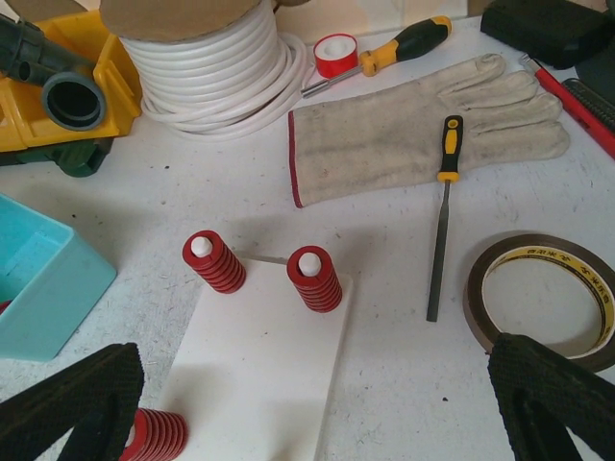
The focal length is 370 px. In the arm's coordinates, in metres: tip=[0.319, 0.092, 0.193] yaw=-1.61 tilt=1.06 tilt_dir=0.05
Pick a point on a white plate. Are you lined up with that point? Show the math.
White plate: pixel (269, 374)
Going straight down, the gripper lands at: (356, 428)
Error right in the picture ≈ -0.058 m
Error up in the picture ≈ 0.034 m
Picture right, in the arm's axes = (cos(yaw), sin(yaw)) = (cos(-1.61), sin(-1.61)) = (-0.039, -0.999)
Picture up, in the arm's axes = (-sin(yaw), cos(yaw)) = (0.999, -0.039)
Move = error right · picture right + error up · picture up = -0.058 · (-0.039, -0.999) + 0.034 · (0.999, -0.039) = (0.036, 0.057) m
Goal = tip + move = (0.319, 0.092) + (0.036, 0.057) = (0.355, 0.149) m
Length of the move = √(0.036² + 0.057²) = 0.067 m
Lined up (within 0.02 m)? 0.067 ≥ 0.02, so no
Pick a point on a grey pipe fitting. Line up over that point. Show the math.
Grey pipe fitting: pixel (68, 96)
Going straight down, the gripper lands at: (356, 428)
Error right in the picture ≈ -0.273 m
Error up in the picture ≈ 0.301 m
Picture right, in the arm's axes = (cos(yaw), sin(yaw)) = (cos(-1.61), sin(-1.61)) = (-0.039, -0.999)
Picture up, in the arm's axes = (-sin(yaw), cos(yaw)) = (0.999, -0.039)
Move = error right · picture right + error up · picture up = -0.273 · (-0.039, -0.999) + 0.301 · (0.999, -0.039) = (0.311, 0.261) m
Goal = tip + move = (0.319, 0.092) + (0.311, 0.261) = (0.630, 0.353) m
Length of the move = √(0.311² + 0.261²) = 0.406 m
Lined up before moving (within 0.02 m)? 0.406 ≥ 0.02, so no
